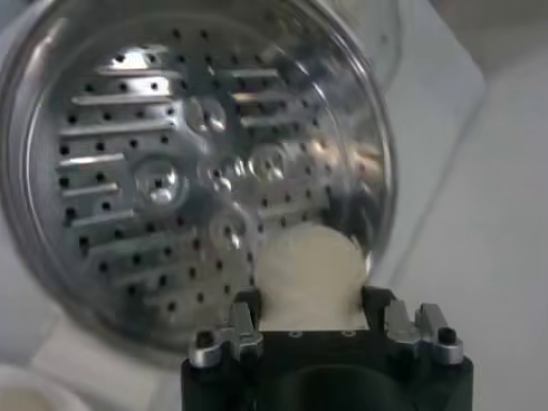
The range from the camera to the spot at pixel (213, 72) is 0.336 metres.
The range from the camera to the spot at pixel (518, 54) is 0.740 metres.
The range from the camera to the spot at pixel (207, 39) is 0.335 metres.
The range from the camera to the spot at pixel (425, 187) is 0.623 metres.
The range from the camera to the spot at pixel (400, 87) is 0.619 metres.
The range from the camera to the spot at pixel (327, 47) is 0.333 metres.
